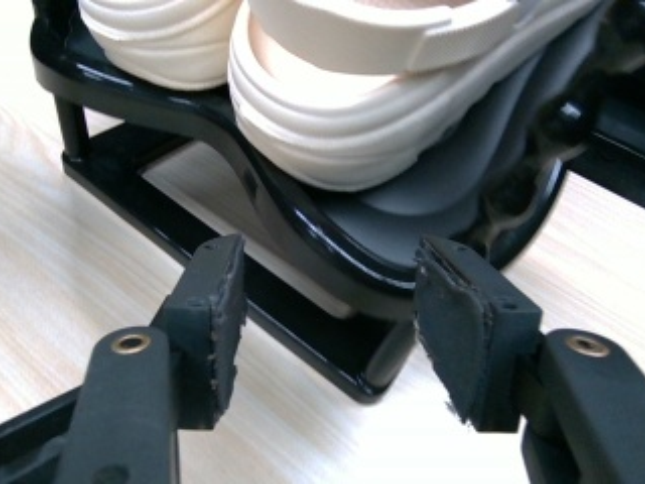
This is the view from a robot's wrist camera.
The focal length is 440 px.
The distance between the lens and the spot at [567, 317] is 32.7 centimetres.
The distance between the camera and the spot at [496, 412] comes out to 7.8 centimetres.
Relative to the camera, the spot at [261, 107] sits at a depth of 15.9 centimetres.
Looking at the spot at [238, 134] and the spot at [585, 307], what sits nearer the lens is the spot at [238, 134].
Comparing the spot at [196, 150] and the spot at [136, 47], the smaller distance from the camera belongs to the spot at [136, 47].
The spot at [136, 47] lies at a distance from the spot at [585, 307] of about 34.2 centimetres.
